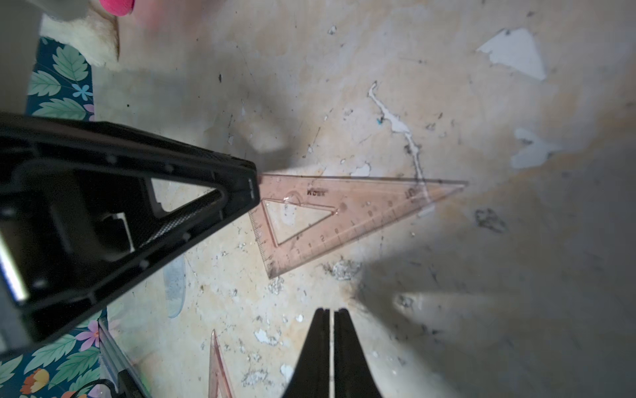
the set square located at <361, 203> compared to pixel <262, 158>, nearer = set square located at <361, 203>
